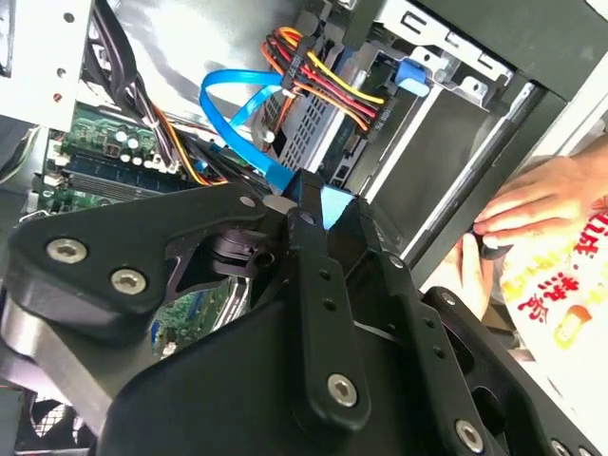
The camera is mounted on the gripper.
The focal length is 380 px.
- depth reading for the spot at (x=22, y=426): 11 inches
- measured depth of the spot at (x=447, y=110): 10 inches
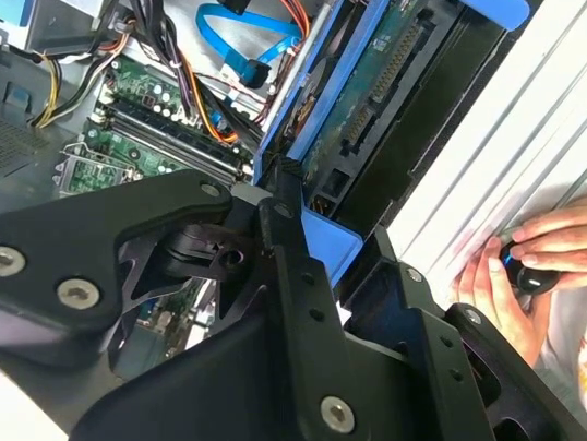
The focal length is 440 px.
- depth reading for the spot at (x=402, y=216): 19 inches
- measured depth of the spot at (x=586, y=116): 17 inches
